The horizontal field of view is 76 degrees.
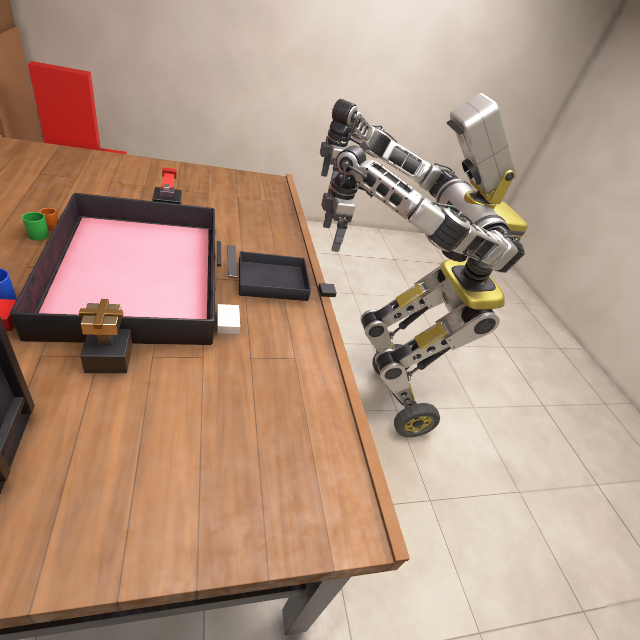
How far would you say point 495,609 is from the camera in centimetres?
145.0

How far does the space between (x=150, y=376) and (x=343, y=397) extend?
47.2cm

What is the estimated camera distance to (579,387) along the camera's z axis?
96.98 inches

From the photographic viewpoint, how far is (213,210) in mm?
1419

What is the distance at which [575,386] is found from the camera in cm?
246.2

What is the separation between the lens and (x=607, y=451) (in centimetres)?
212.8

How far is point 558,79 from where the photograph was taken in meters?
2.852

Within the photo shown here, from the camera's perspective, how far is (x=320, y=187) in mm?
3081

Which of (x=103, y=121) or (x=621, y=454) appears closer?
(x=621, y=454)

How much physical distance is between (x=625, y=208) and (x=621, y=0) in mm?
1327

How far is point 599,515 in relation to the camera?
6.008 feet

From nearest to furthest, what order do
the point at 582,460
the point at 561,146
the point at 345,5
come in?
the point at 582,460 → the point at 345,5 → the point at 561,146

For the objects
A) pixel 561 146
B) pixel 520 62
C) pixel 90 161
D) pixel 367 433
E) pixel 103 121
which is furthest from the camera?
pixel 561 146

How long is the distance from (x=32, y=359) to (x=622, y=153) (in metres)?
3.229

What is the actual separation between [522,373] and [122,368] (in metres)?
2.246

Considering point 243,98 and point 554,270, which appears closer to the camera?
point 243,98

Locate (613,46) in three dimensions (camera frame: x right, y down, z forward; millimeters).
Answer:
(1895, -1766, 2649)

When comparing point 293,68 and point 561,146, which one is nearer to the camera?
point 293,68

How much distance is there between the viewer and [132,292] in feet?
3.759

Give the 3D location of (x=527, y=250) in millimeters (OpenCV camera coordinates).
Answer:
(1662, -557, 3286)

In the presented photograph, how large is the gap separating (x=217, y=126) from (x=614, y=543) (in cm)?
306.3

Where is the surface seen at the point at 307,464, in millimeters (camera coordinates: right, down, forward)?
(-27, 314, 891)

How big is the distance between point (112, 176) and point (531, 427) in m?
2.285
